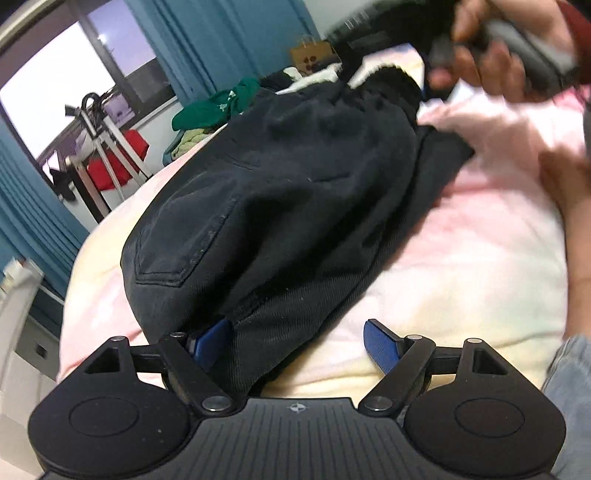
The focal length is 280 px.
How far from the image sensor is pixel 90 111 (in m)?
0.884

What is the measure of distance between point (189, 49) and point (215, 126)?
2.129ft

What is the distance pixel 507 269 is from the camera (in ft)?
0.447

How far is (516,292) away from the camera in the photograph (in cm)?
12.6

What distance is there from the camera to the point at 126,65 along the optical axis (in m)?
1.338

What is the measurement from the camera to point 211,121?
148.5 cm

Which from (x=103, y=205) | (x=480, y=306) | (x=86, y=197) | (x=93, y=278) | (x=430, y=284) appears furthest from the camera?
(x=103, y=205)

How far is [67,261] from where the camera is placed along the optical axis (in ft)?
4.648

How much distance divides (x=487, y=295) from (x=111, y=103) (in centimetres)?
224.3

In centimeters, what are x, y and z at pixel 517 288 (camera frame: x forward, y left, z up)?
(12.7, -13.2, -1.8)

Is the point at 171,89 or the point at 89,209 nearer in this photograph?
the point at 89,209

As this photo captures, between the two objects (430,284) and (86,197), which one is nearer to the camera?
(430,284)

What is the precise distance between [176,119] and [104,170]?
598mm

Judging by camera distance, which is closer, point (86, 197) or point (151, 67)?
point (86, 197)

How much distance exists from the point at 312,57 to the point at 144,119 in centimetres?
125.7

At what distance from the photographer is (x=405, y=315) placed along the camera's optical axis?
0.505ft

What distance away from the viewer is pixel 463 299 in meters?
0.142

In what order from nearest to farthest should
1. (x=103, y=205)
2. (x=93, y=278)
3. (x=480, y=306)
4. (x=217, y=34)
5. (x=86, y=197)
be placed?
(x=480, y=306)
(x=93, y=278)
(x=86, y=197)
(x=103, y=205)
(x=217, y=34)

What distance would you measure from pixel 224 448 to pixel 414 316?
13.3 centimetres

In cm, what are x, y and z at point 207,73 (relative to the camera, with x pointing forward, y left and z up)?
(151.0, 61.5, 126.7)

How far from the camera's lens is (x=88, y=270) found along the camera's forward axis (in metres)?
0.474

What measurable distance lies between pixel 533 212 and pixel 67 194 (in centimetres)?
216.0

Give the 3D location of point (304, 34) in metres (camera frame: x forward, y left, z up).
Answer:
(1.705, -0.058, 1.828)
